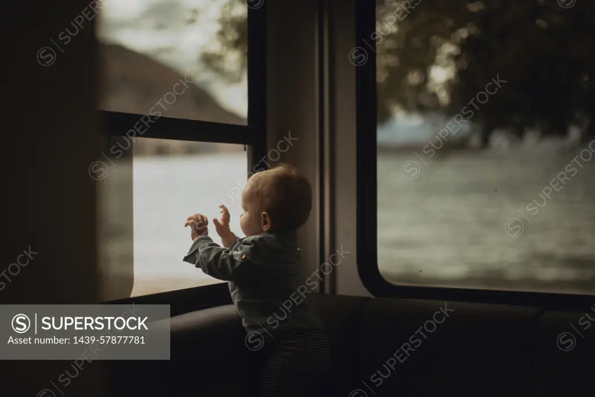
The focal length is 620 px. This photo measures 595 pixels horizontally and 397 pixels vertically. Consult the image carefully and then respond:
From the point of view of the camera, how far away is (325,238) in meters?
2.72

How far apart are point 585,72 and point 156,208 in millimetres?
1630

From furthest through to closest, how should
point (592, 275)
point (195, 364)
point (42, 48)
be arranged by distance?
point (592, 275) > point (195, 364) > point (42, 48)

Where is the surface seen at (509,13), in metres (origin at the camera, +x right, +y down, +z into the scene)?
(0.82, -0.72, 2.41)

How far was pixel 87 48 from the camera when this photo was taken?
1.29m

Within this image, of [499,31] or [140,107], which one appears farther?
[499,31]

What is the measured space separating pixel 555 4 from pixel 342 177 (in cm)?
106

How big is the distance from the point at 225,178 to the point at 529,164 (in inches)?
46.5

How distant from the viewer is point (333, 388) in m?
2.23

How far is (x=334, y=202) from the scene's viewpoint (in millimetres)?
2703

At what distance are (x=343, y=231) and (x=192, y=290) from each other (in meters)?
0.75

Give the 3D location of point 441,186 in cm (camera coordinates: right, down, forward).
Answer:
(60, -5, 257)

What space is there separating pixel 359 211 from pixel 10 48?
1677 millimetres

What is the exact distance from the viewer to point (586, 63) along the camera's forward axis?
2.27 meters

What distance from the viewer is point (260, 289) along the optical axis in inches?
78.5

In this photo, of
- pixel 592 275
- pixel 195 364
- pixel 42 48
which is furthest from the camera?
pixel 592 275

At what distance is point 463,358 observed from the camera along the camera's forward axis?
6.75ft

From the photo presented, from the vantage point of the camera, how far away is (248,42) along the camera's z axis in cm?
261

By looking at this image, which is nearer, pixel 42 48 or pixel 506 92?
pixel 42 48

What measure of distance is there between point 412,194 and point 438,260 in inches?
11.7

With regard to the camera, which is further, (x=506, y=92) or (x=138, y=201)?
(x=506, y=92)

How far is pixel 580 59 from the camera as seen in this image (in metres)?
2.28

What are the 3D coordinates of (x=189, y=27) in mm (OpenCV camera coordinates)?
(-402, -636, 2309)
